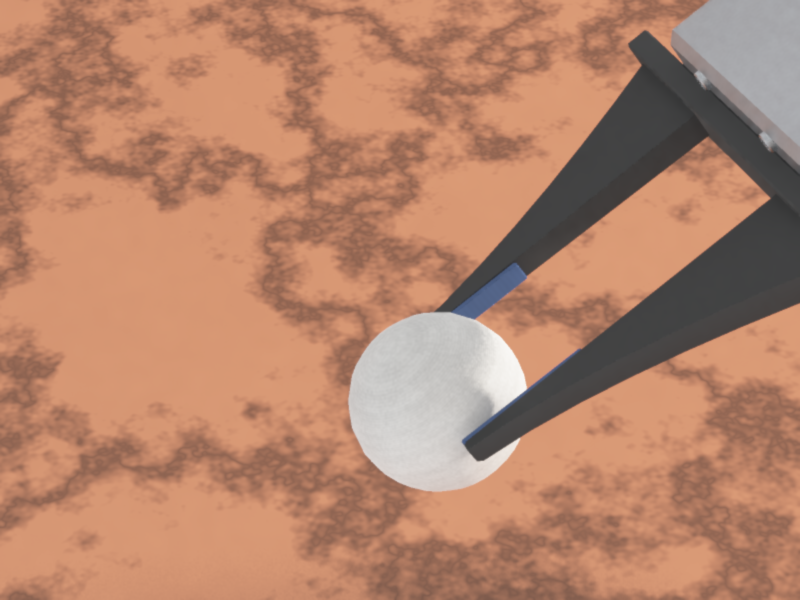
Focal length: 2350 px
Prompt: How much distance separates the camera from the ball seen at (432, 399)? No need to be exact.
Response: 0.50 m

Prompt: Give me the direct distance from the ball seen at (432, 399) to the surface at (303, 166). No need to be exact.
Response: 0.57 m

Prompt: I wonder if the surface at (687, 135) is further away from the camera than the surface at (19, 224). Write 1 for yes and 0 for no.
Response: 0

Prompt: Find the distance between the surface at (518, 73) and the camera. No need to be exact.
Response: 1.12 m

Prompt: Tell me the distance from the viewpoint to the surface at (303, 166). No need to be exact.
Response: 1.07 m

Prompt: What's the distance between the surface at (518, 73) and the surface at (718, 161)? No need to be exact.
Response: 0.11 m

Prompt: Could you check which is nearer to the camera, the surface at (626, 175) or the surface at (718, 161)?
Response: the surface at (626, 175)

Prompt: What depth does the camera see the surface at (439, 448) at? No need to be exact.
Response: 0.51 m

